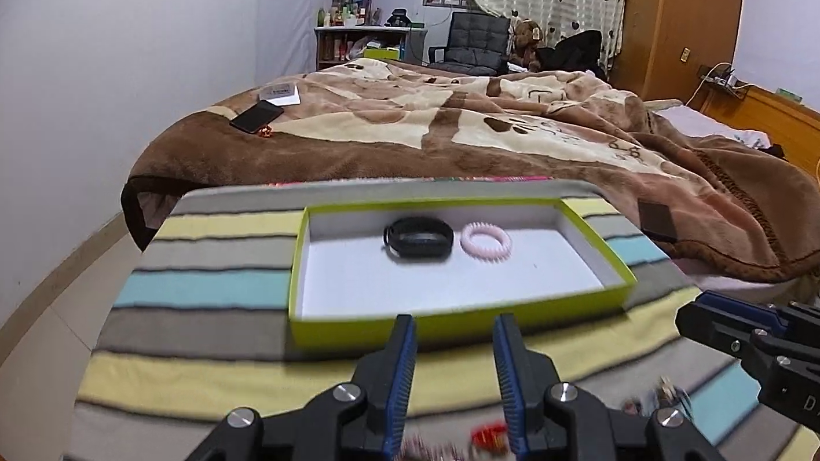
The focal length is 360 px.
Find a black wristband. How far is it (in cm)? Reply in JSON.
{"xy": [418, 238], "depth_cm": 32.1}
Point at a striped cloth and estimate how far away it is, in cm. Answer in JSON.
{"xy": [198, 286], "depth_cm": 25.1}
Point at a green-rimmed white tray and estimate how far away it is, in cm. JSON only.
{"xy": [319, 333], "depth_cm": 21.5}
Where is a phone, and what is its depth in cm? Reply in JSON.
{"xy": [257, 117], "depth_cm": 76.0}
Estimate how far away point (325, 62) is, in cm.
233.5
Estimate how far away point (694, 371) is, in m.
0.233
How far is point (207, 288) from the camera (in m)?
0.251
